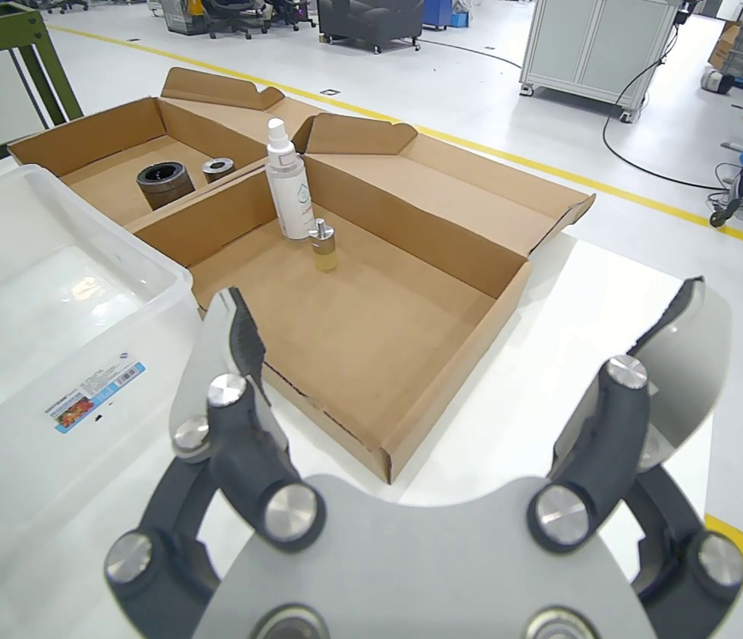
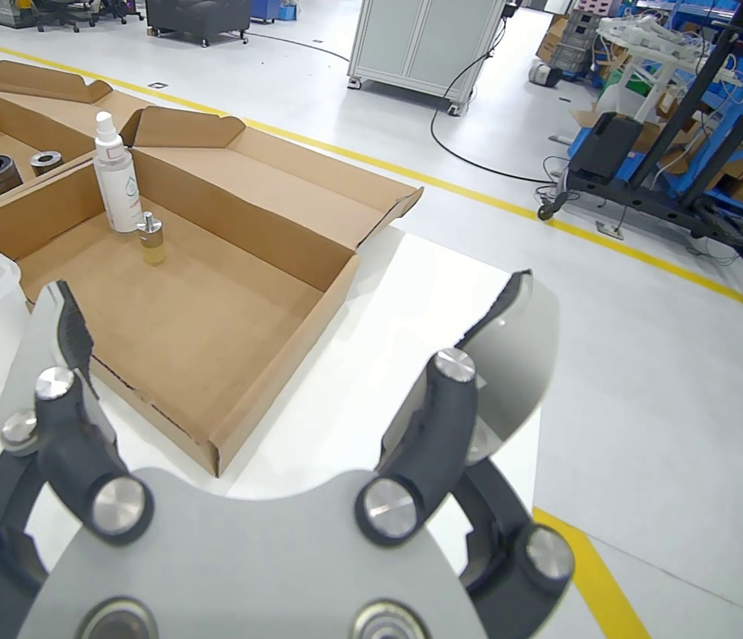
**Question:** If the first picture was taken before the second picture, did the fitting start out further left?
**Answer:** no

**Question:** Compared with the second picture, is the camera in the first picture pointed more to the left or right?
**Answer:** left

